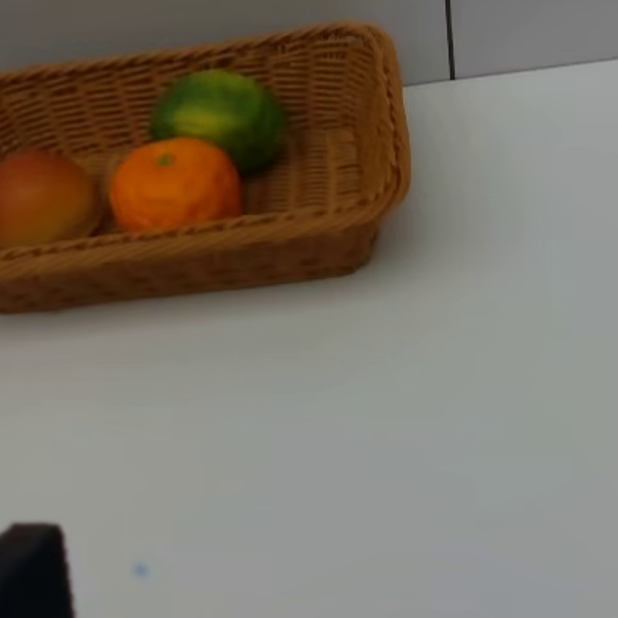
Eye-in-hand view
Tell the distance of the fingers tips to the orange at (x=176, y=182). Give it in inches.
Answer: 16.9 inches
